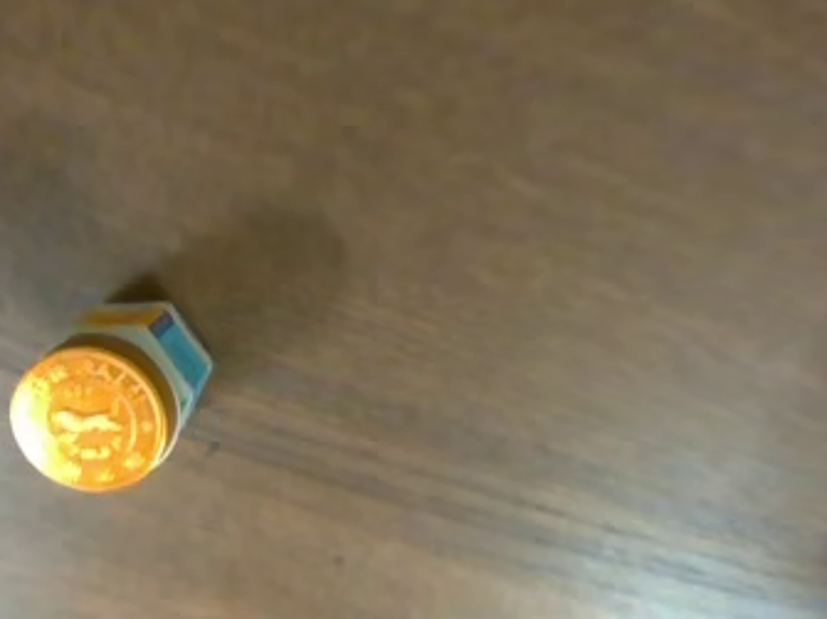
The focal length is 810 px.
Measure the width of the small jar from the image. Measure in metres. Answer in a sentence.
For the small jar, the width is 0.036m.
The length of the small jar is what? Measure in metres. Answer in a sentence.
Based on the photo, the length of the small jar is estimated at 0.056m.
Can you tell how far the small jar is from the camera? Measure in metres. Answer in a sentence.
The small jar lies at roughly 0.196m from the camera.
